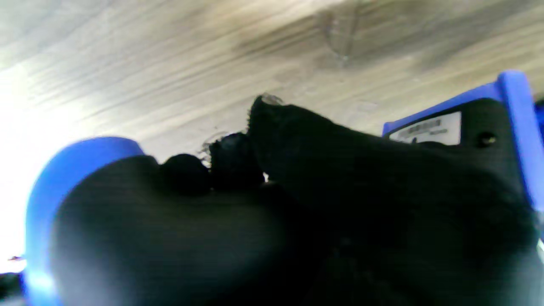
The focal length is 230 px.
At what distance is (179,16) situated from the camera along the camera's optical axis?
8.5cm

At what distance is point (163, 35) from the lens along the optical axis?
9.0cm

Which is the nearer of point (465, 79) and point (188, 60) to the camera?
point (188, 60)

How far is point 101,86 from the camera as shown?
0.105m

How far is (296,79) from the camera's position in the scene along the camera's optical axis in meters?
0.129

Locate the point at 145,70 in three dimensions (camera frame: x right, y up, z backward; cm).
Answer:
(-5.8, 3.6, -10.3)

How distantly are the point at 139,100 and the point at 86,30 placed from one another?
40 mm

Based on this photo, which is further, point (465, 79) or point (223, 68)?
point (465, 79)

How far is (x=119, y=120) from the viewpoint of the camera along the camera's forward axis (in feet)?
0.421

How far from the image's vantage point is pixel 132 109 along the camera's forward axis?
0.403 feet

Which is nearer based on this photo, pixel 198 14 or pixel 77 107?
pixel 198 14

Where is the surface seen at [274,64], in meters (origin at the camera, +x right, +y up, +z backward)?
(-0.001, 0.043, -0.116)

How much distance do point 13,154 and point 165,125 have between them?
0.295ft

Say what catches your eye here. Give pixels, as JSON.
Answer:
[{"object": "blue scanner", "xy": [510, 123]}]

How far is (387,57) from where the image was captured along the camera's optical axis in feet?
0.420

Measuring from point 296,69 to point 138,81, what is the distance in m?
0.077

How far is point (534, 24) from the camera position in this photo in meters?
0.127
